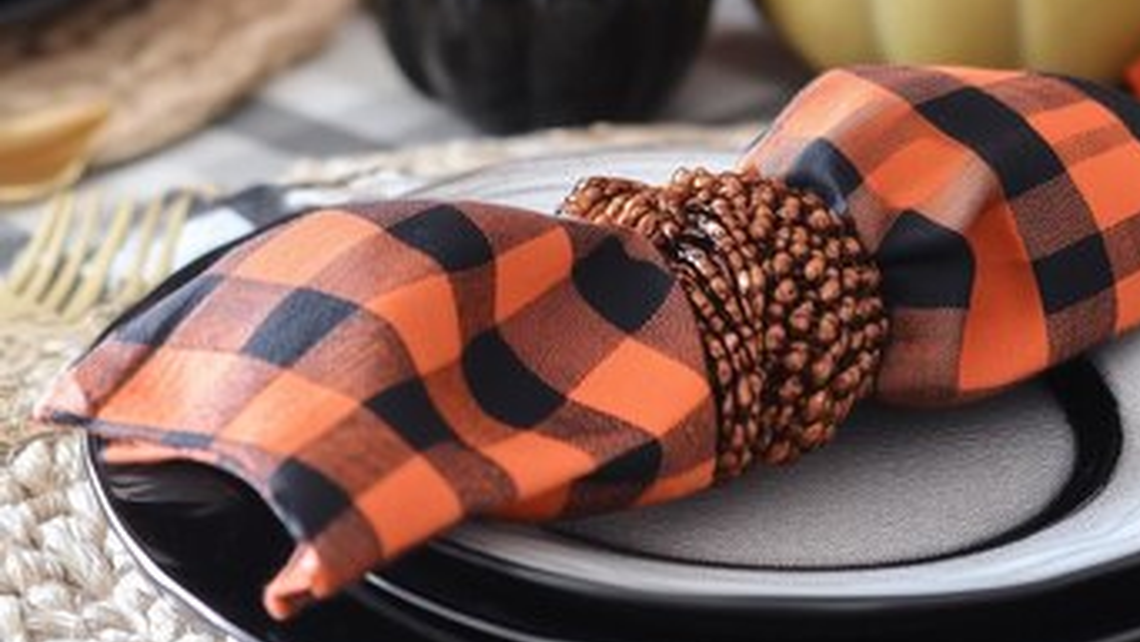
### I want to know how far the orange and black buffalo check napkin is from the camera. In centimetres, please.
84.1 cm

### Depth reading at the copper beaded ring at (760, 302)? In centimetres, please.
85.2 cm

